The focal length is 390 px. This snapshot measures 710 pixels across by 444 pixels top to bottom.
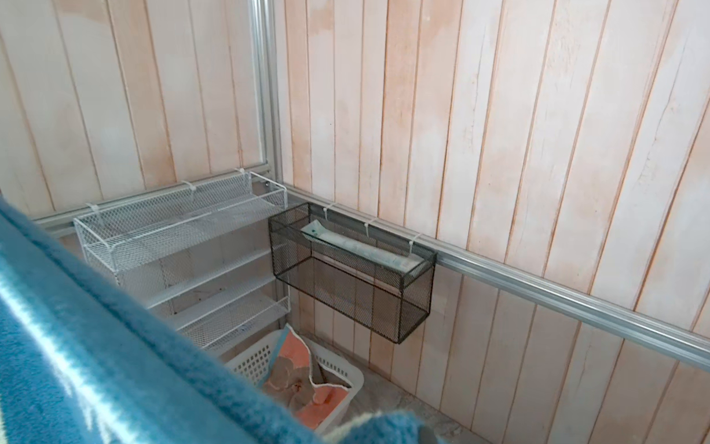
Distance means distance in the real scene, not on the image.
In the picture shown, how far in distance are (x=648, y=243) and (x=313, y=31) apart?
69.3 centimetres

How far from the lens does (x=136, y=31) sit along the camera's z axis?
711 mm

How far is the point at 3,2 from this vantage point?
0.595 meters

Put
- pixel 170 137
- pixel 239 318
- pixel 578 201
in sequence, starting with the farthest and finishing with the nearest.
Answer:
pixel 239 318
pixel 170 137
pixel 578 201

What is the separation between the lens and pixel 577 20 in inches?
19.65

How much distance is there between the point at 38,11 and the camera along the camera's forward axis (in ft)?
2.041

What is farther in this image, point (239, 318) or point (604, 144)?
point (239, 318)

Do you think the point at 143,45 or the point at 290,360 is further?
the point at 290,360

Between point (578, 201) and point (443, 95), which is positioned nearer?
point (578, 201)

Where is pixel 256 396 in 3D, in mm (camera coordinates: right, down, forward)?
(-19, 33, 81)

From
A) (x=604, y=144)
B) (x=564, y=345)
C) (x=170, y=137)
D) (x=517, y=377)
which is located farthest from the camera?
(x=170, y=137)

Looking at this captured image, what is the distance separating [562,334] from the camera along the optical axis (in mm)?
624

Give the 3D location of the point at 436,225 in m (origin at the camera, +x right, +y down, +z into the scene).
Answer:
(0.160, 0.007, 0.735)

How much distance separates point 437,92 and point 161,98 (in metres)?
0.502

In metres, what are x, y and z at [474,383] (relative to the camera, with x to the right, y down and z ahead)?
(0.248, 0.314, 0.773)

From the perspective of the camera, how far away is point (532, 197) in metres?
0.601

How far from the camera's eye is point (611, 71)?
1.596ft

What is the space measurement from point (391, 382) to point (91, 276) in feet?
2.931

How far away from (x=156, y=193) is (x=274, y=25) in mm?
398

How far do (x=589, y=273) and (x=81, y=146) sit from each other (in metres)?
0.839

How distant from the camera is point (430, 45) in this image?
25.49 inches

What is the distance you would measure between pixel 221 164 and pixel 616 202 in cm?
76.2

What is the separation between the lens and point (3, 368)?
183 mm
